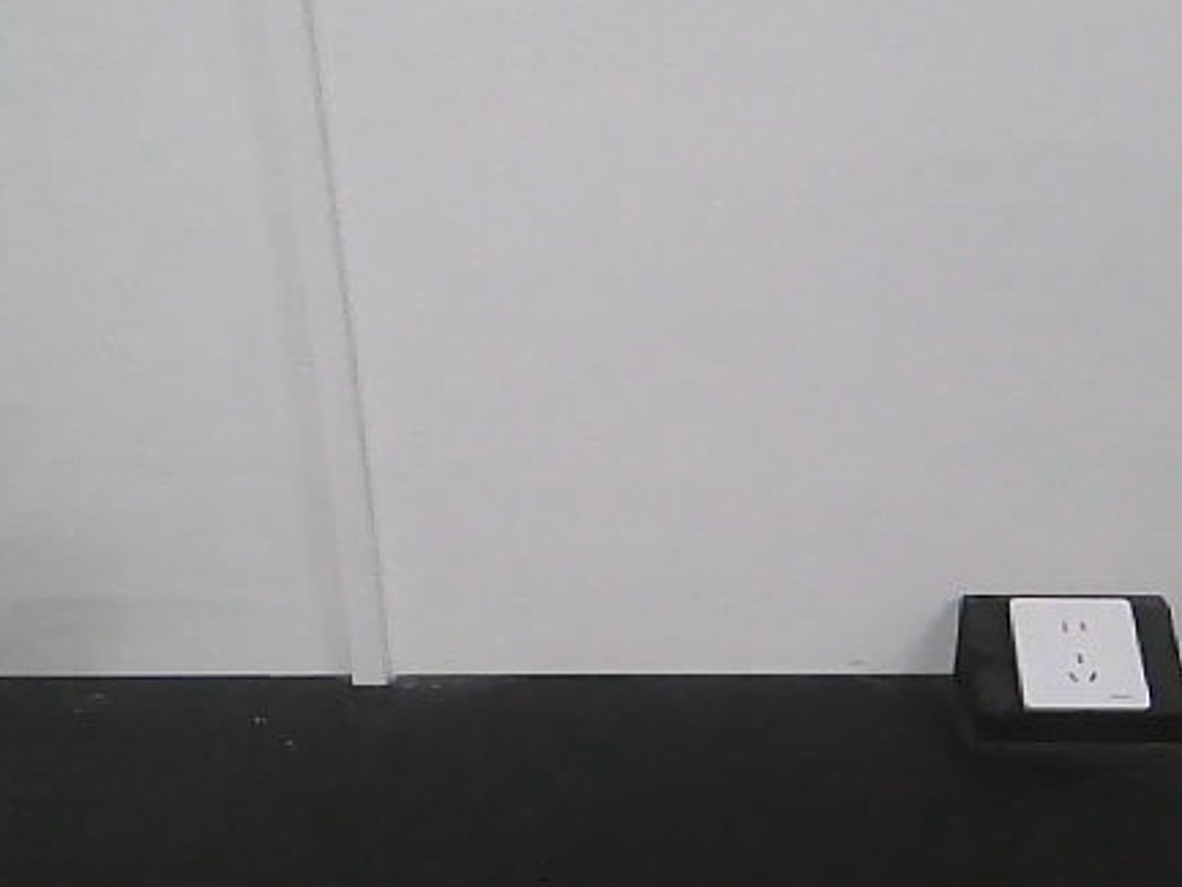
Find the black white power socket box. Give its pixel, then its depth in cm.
(1030, 670), 92.5 cm
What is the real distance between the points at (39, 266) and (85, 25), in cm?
16.0
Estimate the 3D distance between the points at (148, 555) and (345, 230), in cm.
29.2
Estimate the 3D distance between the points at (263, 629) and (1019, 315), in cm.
58.7
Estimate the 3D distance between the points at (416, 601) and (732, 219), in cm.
35.9
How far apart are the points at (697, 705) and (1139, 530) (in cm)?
34.1
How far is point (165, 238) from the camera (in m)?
0.879
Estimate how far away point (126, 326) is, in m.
0.905
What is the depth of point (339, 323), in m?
0.883
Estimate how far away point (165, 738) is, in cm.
94.0
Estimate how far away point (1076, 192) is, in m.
0.861
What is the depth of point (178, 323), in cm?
90.3
